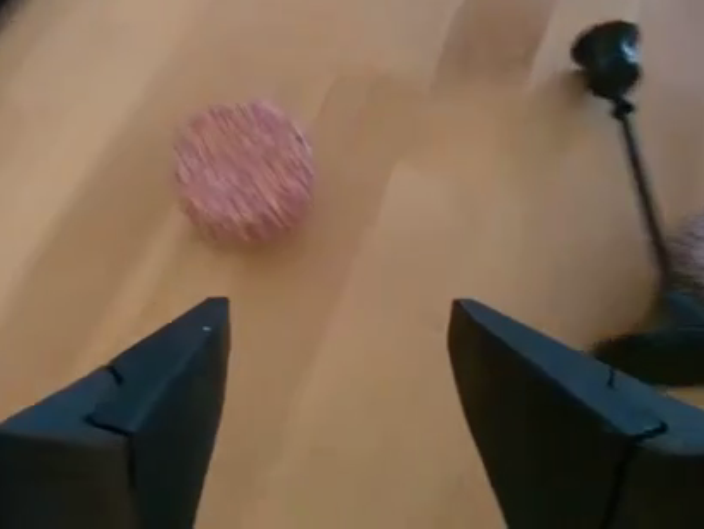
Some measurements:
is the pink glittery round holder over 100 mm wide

no

